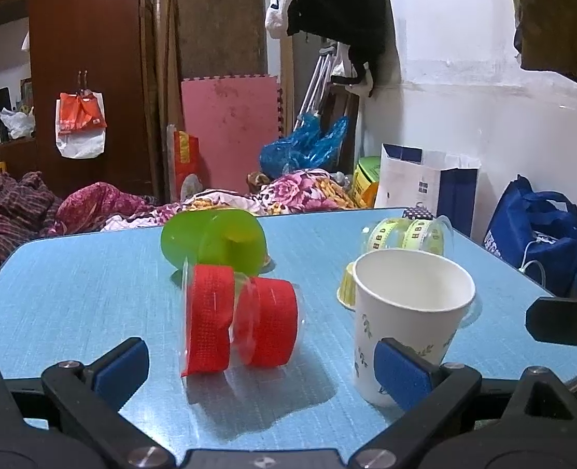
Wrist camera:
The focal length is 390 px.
direct distance the green bowl seen at 214,242–the white paper cup seen at 408,317 - 0.18 metres
direct distance the blue table seen at 64,302–the spot at pixel 271,40 - 3.18 metres
direct distance the spot at pixel 268,53–the spot at pixel 440,12 - 2.23 metres
direct distance the spot at pixel 244,226–the spot at pixel 15,14 - 3.20 metres
direct distance the spot at pixel 363,149–the spot at pixel 66,185 - 2.03 metres
distance from camera to the blue table seen at 64,302 - 0.31 metres
